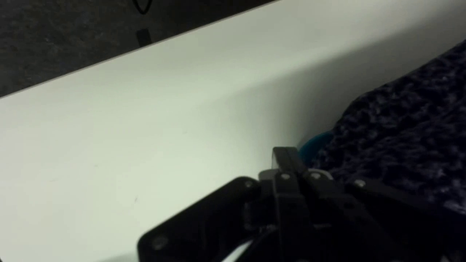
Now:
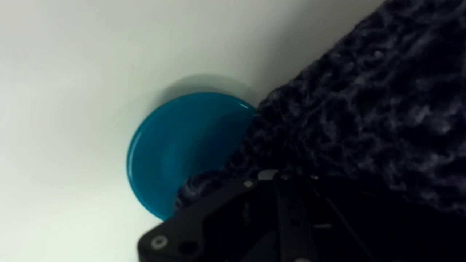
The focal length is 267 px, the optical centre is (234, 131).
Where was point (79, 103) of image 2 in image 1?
[256, 131]
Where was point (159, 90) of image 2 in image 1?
[311, 126]
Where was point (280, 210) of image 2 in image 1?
on the gripper
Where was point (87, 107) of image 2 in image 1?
[261, 135]
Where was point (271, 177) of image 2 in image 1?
on the gripper
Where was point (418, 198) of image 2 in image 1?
on the gripper
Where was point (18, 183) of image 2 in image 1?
[197, 183]
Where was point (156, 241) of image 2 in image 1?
on the gripper
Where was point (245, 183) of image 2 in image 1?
on the gripper
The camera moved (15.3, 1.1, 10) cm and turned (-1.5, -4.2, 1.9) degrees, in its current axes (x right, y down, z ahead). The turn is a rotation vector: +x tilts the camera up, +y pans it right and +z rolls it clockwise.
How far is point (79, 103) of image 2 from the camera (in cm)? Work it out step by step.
In image 1: (256, 131)
Lens distortion: small
With the camera's turn undone = (256, 131) rotated by (1.5, 4.2, -1.9) degrees = (276, 123)
Parallax in x = 276 - 79 = 197 px
Pixels from centre = 276 - 234 = 42 px
Depth = (focal length * move right - pixels from centre * move ahead) / parallax = (267 * 15.3 - 42 * 10) / 197 = (4085.1 - 420) / 197 = 3665.1 / 197 = 18.6 cm
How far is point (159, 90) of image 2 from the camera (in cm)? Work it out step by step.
In image 1: (311, 126)
Lens distortion: small
With the camera's turn undone = (311, 126) rotated by (1.5, 4.2, -1.9) degrees = (332, 116)
Parallax in x = 332 - 159 = 173 px
Pixels from centre = 332 - 234 = 98 px
Depth = (focal length * move right - pixels from centre * move ahead) / parallax = (267 * 15.3 - 98 * 10) / 173 = (4085.1 - 980) / 173 = 3105.1 / 173 = 17.9 cm
